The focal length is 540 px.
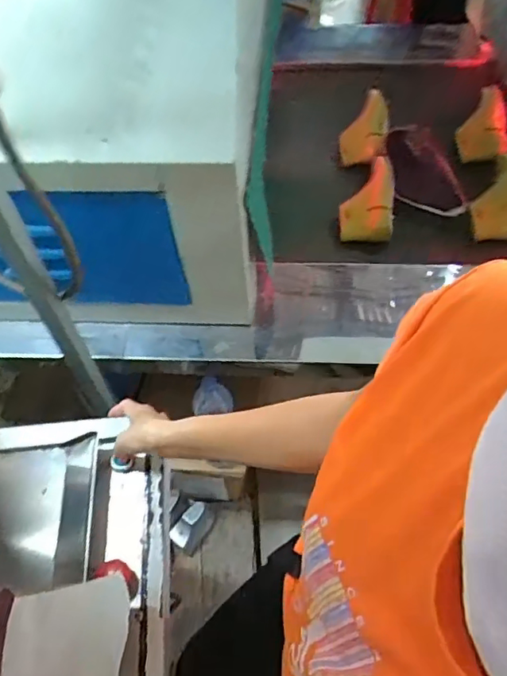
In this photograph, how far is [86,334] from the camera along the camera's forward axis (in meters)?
0.974

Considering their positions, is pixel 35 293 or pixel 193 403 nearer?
pixel 35 293

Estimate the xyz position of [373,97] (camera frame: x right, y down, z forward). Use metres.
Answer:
(0.284, -0.567, 1.269)

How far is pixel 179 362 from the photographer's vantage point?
943 millimetres

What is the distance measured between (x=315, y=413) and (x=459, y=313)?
0.284 m

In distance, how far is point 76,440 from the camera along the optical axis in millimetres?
698

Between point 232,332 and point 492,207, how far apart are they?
0.584m

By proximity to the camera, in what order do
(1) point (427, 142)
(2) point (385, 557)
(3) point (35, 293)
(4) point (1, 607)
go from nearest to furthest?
(2) point (385, 557)
(4) point (1, 607)
(3) point (35, 293)
(1) point (427, 142)

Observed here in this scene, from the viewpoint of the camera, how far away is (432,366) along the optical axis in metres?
0.303

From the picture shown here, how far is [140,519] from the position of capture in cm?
65.7

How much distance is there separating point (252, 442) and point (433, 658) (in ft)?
1.084

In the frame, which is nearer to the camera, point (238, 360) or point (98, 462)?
point (98, 462)

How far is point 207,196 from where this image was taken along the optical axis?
0.751 meters

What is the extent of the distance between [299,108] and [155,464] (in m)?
1.008

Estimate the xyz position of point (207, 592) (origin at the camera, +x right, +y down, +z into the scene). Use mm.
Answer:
(-110, 612, 1298)

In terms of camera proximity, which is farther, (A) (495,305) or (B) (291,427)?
(B) (291,427)

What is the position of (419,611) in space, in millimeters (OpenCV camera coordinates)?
(89, 147, 290)

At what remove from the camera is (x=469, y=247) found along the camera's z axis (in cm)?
106.9

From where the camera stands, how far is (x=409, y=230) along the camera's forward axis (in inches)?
41.97

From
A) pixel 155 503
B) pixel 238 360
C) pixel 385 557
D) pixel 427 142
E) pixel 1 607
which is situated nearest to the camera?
pixel 385 557

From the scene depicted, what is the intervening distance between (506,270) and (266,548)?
4.189 ft

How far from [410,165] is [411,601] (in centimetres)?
106.6

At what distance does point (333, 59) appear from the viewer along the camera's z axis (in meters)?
1.377
